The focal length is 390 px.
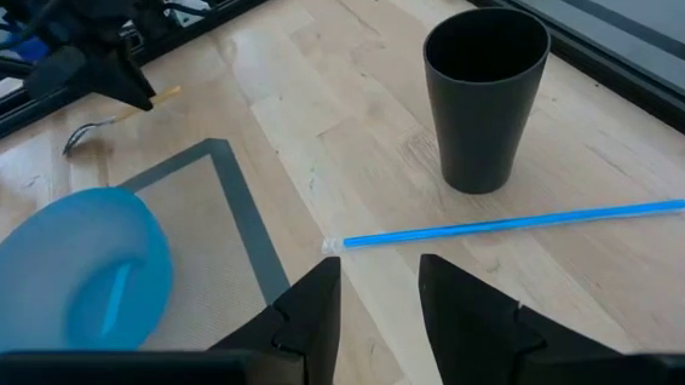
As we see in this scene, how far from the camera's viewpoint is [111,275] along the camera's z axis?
37.5 centimetres

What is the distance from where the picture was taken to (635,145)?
326 mm

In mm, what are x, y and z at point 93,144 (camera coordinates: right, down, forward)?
(-325, -62, 508)

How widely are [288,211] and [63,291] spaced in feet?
0.738

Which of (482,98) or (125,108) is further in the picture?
(125,108)

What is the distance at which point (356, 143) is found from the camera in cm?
40.1

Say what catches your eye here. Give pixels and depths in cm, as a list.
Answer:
- blue straw [514, 225]: 31.0 cm
- black cup [483, 92]: 23.5 cm

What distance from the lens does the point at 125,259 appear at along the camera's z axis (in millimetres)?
381

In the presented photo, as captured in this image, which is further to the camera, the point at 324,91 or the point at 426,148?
the point at 324,91

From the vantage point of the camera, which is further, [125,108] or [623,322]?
[125,108]

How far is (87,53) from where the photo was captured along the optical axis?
1.284 ft

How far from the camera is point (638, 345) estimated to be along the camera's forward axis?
9.73 inches

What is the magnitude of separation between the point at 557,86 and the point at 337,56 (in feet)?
0.822

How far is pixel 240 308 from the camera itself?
32.7 centimetres

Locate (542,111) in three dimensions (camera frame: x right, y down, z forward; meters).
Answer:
(0.187, -0.075, 0.368)

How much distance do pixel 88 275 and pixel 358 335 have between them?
275 millimetres

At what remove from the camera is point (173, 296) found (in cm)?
34.8

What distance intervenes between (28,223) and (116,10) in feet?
0.737
